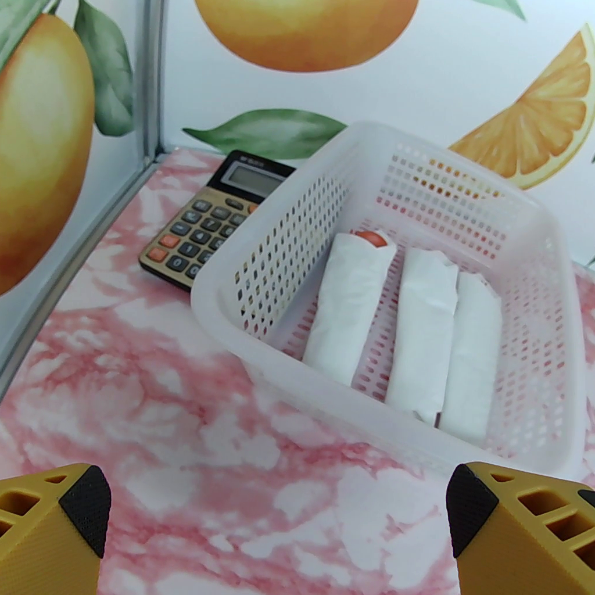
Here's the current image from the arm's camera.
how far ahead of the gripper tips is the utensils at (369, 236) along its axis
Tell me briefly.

11.6 inches along the approach axis.

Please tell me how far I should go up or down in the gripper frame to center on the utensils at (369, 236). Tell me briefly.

Shift 1.3 inches down.

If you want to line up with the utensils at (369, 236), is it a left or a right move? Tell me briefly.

Should be right.

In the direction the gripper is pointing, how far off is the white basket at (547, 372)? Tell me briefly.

Roughly 4.7 inches ahead of the tips.

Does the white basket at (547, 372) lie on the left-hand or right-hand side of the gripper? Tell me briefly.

right

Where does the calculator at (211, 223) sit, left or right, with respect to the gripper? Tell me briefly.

left

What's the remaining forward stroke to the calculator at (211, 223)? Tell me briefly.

Close to 12.1 inches.

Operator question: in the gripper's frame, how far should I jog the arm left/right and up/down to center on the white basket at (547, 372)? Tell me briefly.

Go 8.6 inches to the right and 3.1 inches down.

